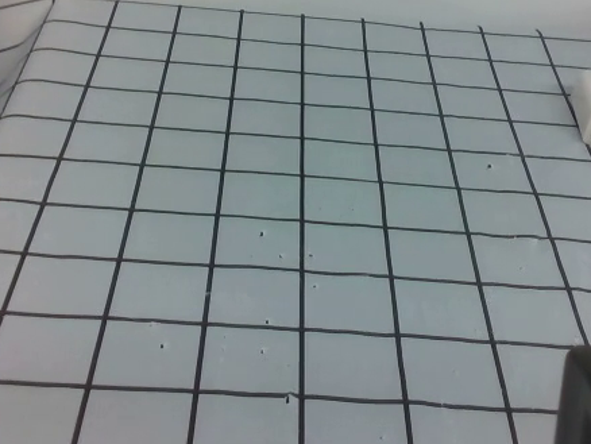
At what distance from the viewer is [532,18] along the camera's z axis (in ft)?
2.229

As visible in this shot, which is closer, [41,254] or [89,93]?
[41,254]

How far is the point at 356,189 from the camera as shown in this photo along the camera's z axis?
49.3cm

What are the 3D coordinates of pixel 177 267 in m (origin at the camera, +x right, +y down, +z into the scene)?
(-0.062, 0.024, 0.432)

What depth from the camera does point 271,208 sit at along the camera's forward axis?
472 mm

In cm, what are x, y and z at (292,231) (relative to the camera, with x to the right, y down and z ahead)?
(-0.2, 0.5, 45.9)

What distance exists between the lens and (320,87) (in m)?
0.575

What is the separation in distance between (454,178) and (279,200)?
0.114m

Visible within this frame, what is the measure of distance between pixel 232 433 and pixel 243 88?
0.909 feet

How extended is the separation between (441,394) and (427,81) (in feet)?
0.912

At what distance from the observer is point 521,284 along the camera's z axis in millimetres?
446

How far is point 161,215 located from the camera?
461 millimetres

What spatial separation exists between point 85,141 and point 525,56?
34.5 cm

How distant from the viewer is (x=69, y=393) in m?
0.368

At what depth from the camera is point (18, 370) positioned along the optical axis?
375 millimetres

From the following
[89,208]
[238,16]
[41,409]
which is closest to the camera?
[41,409]

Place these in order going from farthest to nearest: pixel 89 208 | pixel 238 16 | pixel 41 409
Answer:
pixel 238 16, pixel 89 208, pixel 41 409

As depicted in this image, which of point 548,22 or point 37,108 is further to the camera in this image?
point 548,22

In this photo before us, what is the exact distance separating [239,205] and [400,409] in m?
0.157

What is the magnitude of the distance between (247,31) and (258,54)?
3.5cm

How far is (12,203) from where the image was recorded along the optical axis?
46.0 cm

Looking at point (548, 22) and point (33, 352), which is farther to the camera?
point (548, 22)

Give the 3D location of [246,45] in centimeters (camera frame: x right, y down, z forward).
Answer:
(-3.7, -13.3, 60.9)
